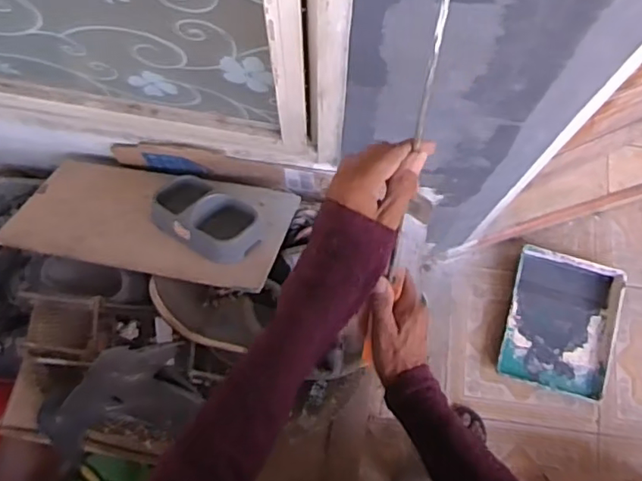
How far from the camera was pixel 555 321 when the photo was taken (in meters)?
1.55

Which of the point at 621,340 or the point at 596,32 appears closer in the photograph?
the point at 596,32

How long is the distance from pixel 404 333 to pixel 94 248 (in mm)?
620

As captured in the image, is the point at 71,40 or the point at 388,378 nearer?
the point at 388,378

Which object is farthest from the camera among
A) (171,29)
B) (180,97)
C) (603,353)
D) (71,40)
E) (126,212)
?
(603,353)

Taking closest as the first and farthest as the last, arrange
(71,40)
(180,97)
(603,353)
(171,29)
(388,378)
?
(388,378)
(171,29)
(71,40)
(180,97)
(603,353)

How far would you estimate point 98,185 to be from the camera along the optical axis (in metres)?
1.05

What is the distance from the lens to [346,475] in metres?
0.99

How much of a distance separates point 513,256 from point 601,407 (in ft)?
1.48

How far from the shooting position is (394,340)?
574 mm

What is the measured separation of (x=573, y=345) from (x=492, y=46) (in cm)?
114.4

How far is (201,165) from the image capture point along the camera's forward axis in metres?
1.08

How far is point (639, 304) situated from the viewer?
5.122 feet

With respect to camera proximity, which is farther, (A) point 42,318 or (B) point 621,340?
(B) point 621,340

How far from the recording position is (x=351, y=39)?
65.7 centimetres

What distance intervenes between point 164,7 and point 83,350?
625mm

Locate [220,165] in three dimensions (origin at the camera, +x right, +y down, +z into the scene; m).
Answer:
(-0.190, -0.142, 1.086)

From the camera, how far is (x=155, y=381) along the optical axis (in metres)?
0.93

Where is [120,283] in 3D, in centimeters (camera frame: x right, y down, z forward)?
(-33.9, 7.3, 99.1)

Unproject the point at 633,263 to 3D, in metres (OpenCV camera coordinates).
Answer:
(0.872, 0.065, 1.594)

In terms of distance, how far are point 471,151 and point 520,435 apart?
0.93 m

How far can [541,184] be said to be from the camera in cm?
150.1

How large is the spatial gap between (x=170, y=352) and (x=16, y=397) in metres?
0.34
